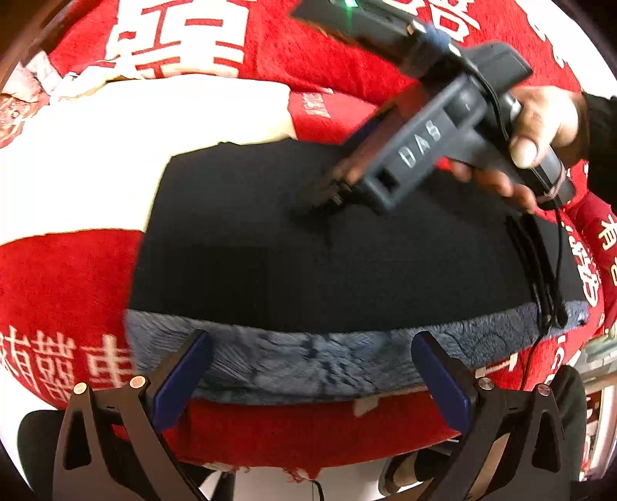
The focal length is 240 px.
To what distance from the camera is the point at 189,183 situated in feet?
0.474

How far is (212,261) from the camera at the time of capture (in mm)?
121

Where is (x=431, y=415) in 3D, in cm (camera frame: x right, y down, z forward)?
(8.5, 10.7, 12.6)

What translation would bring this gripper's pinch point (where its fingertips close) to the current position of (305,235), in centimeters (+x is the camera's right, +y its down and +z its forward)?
(-0.2, -5.0, 0.5)

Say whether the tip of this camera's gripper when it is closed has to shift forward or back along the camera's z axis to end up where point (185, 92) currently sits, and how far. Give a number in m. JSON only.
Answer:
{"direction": "forward", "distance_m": 0.121}

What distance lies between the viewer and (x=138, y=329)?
0.320 ft

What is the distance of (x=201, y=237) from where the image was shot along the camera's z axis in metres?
0.126

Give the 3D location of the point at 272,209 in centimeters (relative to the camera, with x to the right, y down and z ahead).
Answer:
(-2.2, -3.2, 14.0)

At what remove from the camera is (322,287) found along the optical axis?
0.406 ft

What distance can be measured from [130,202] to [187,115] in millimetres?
147

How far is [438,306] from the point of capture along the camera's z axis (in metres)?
0.129

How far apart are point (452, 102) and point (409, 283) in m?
0.102

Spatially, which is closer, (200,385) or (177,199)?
(200,385)

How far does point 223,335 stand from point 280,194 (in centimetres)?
9.1

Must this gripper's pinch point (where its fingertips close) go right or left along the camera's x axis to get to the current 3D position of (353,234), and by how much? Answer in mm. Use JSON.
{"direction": "right", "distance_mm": 26}

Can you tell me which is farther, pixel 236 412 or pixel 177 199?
pixel 177 199

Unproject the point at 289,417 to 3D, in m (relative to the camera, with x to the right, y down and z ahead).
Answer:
(-0.011, 0.085, 0.112)

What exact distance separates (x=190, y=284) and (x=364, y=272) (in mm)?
95

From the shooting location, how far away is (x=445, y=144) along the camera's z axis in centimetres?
7.9

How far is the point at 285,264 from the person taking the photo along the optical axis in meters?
0.127

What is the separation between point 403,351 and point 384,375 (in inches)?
0.64

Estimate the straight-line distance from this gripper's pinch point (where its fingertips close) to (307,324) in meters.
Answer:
0.017

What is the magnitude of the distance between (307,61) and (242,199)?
35.6 cm

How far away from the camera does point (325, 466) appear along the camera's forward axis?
0.335 feet

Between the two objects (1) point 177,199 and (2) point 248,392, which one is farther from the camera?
(1) point 177,199
